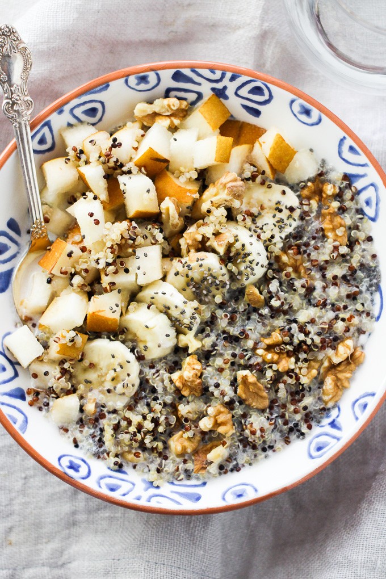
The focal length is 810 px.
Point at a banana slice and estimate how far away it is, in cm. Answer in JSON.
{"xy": [108, 371], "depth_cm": 35.5}
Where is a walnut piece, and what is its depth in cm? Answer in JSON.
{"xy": [340, 377], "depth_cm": 36.1}
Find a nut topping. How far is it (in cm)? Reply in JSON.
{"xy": [162, 112], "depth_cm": 36.0}
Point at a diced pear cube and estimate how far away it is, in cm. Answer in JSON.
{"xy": [154, 150], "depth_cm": 34.9}
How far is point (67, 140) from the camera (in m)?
0.36
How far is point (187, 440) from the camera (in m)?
0.35
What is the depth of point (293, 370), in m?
0.36
